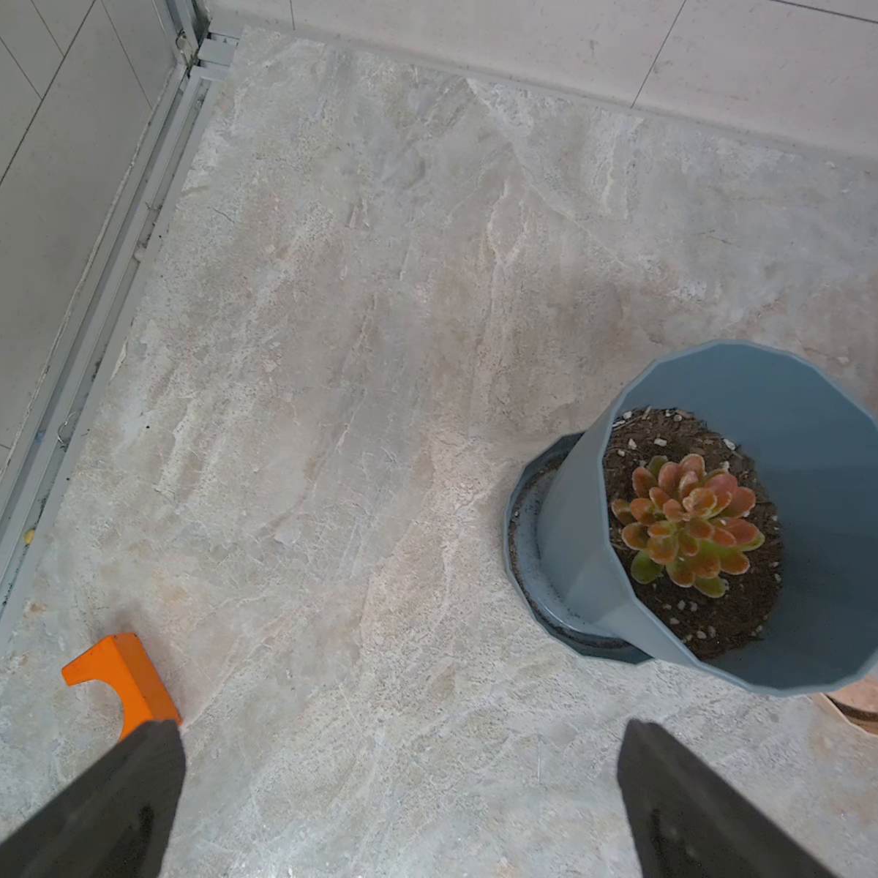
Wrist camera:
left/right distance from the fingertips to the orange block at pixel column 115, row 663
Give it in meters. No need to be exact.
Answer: 0.15 meters to the left
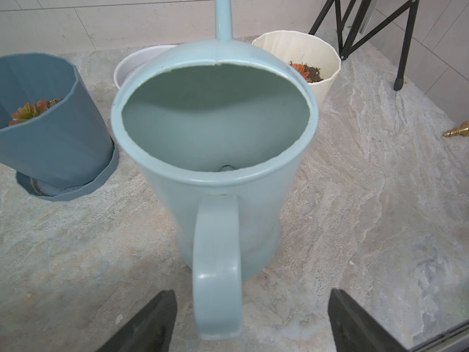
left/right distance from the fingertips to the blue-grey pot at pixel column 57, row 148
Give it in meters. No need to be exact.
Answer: 0.23 meters to the left
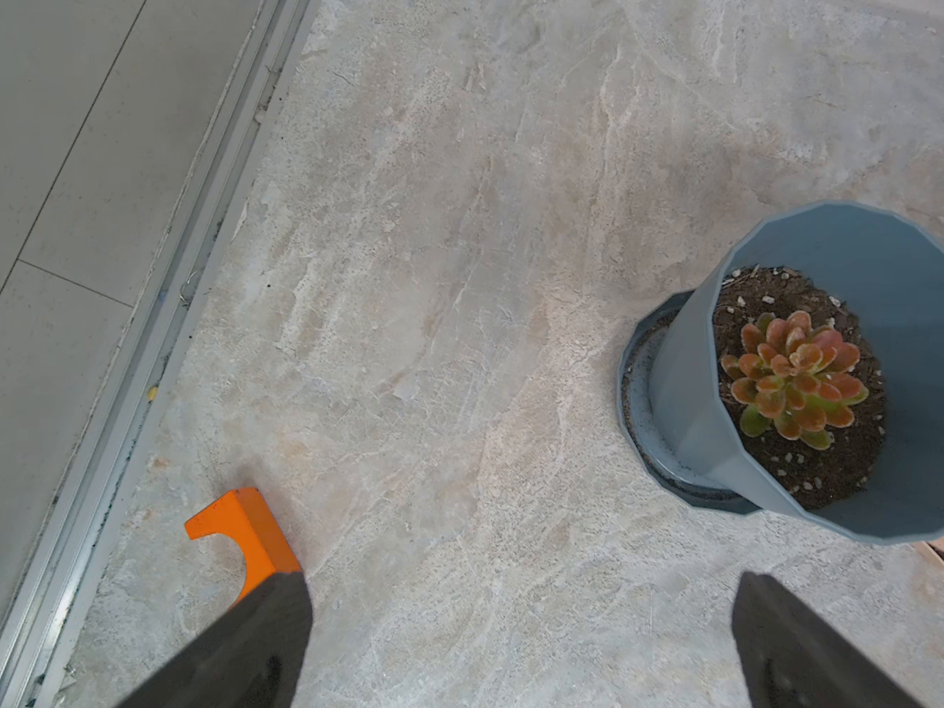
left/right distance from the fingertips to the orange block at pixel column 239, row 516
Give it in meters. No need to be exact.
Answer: 0.15 meters to the left
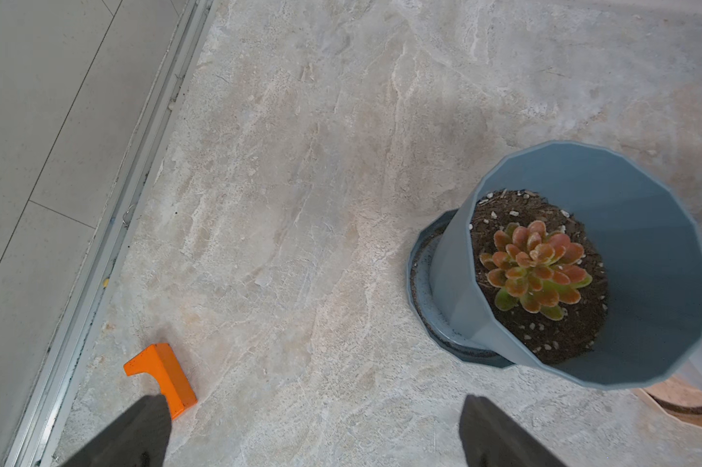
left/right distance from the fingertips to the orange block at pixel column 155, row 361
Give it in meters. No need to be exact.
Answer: 0.13 meters to the left
